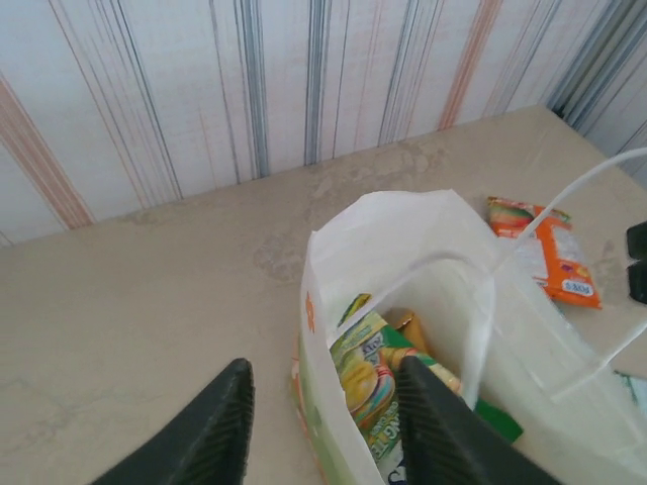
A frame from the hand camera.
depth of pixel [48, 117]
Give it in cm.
~42.1 cm
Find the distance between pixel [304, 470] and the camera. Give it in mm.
~393 mm
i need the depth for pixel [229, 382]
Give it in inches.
~3.2 in
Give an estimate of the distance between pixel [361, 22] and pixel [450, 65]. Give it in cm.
~19.2 cm
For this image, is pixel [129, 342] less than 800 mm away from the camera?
yes
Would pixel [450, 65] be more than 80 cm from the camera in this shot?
no
